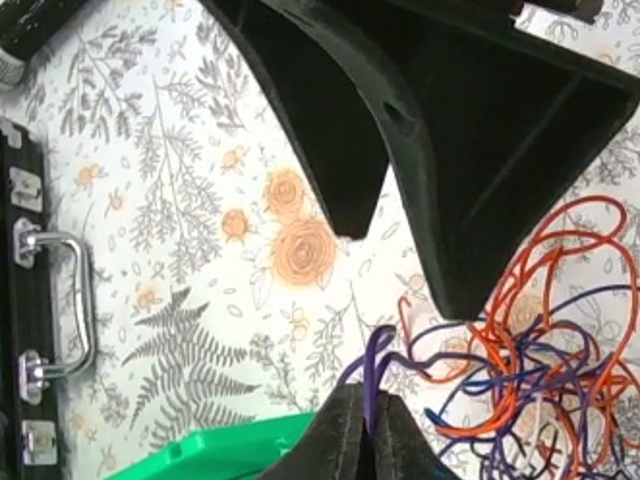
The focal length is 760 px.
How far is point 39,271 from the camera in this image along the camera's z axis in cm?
54.8

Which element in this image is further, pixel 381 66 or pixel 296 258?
pixel 296 258

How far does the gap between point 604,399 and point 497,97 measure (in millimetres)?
219

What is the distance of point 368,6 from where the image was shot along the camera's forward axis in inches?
5.72

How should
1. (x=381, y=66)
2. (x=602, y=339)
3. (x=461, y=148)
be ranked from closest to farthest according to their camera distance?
(x=381, y=66), (x=461, y=148), (x=602, y=339)

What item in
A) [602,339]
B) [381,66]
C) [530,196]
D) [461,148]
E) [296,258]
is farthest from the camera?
[296,258]

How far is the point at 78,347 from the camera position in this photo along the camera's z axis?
0.53 metres

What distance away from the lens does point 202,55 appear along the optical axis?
0.54m

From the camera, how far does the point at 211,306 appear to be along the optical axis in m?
0.48

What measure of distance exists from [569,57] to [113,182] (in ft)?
1.42

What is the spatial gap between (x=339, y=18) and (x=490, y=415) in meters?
0.28

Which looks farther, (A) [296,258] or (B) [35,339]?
(B) [35,339]

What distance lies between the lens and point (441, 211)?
185 millimetres

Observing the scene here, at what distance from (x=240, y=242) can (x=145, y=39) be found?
0.19 metres

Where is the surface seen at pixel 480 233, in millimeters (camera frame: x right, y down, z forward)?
(42, -2, 196)

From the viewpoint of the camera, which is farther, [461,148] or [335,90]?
[335,90]

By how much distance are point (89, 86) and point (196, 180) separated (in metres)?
0.14

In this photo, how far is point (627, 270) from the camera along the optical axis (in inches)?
13.97

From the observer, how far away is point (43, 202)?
1.897 feet

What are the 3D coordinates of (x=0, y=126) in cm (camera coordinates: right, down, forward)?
(-22.9, -8.0, 57.3)

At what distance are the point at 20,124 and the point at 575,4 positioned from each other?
528 mm

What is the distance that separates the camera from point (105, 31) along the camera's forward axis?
59.6 cm

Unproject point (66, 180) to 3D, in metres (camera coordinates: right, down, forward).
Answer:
(-0.185, -0.042, 0.577)
